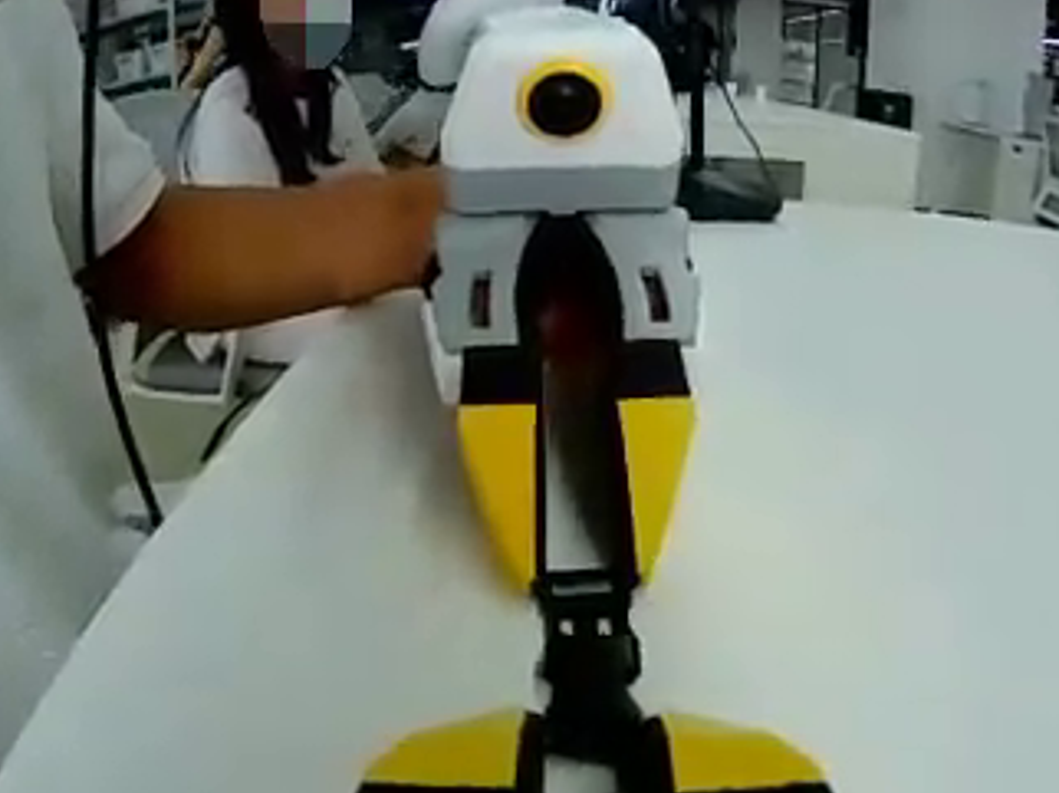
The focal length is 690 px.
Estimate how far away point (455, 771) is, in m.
0.087
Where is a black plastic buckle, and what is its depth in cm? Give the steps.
Pixel: (590, 663)
Opposite edges: (540, 674), (639, 667)
Span in pixels = √((639 - 540)² + (674 - 667)²) = 99 px
Physical span ≈ 2.1 cm
Distance = focal length · physical span / span in pixels = 690 · 2.1 / 99 = 14.6 cm
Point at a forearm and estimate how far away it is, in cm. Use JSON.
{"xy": [225, 258], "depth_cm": 33.4}
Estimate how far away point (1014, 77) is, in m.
3.739
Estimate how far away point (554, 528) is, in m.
0.187
